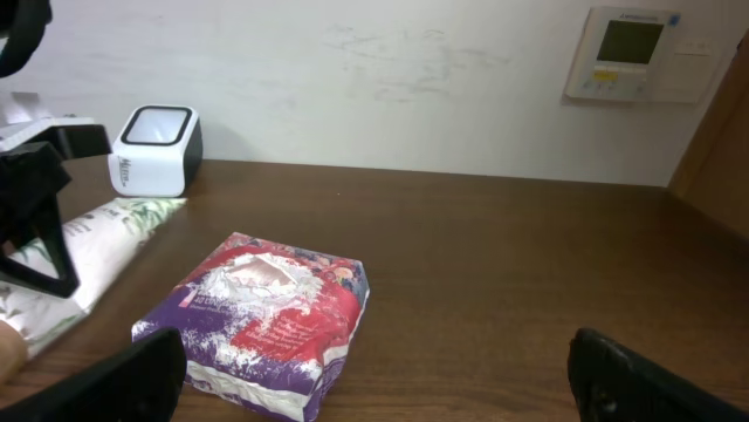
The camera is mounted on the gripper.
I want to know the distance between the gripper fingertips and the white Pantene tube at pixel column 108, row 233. 0.297 meters
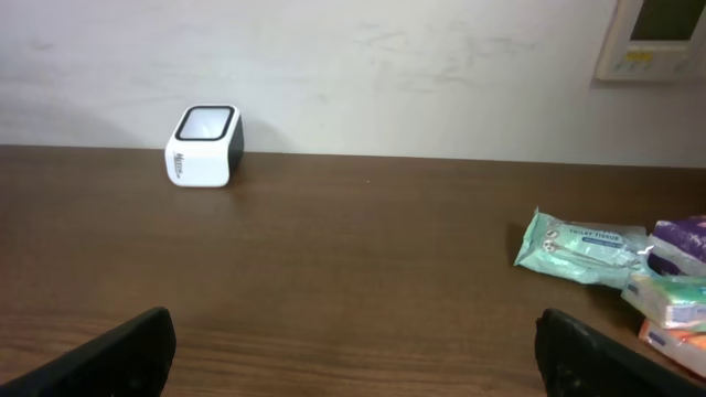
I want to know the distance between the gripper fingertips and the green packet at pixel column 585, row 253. 0.337 meters
